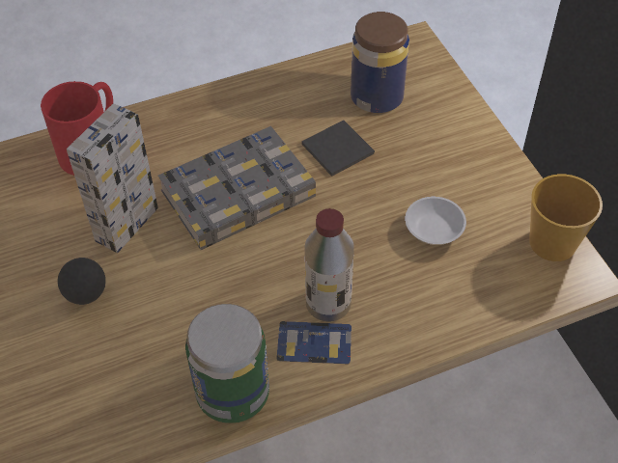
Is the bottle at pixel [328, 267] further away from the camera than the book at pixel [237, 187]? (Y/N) N
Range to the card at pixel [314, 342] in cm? Estimated at 111.2 centimeters.
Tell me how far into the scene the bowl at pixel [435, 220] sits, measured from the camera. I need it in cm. 121.9 centimeters.
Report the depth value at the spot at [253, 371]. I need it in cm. Estimated at 97.8 centimeters.
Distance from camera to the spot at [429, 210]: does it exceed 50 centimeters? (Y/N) Y
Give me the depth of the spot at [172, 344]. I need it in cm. It's about 111.3 centimeters away.
